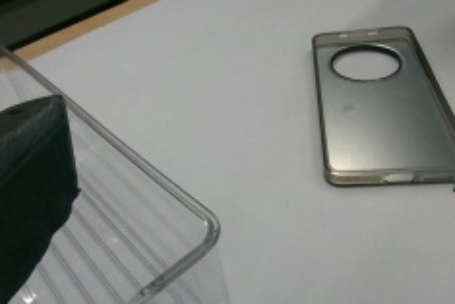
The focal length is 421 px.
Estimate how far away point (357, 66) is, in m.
0.328
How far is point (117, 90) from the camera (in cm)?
35.0
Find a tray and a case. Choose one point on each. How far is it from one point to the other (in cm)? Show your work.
Tray: at (118, 219), depth ~ 23.0 cm
Case: at (384, 111), depth ~ 27.8 cm
Gap across the image ~ 17.4 cm
Depth gap = 27.8 - 23.0 = 4.8 cm
Straight-line distance = sqrt(gap across the image**2 + depth gap**2) = sqrt(17.4**2 + 4.8**2) = 18.0 cm
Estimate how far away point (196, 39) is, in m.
0.409
